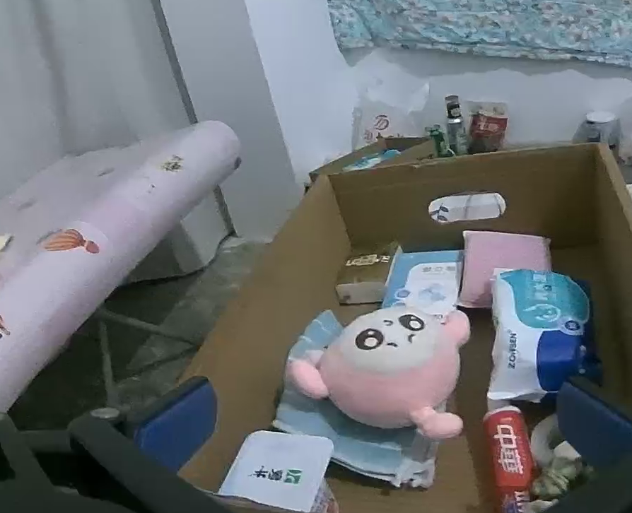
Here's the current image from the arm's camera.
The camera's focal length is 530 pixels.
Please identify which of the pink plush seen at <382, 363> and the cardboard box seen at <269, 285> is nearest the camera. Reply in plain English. Of the pink plush seen at <382, 363> and the cardboard box seen at <269, 285>, nearest the camera position is the pink plush.
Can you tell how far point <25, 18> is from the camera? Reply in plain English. The image puts point <25, 18> at a depth of 113cm.
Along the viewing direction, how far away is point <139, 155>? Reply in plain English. Seen from the camera, point <139, 155> lies at a depth of 107cm.
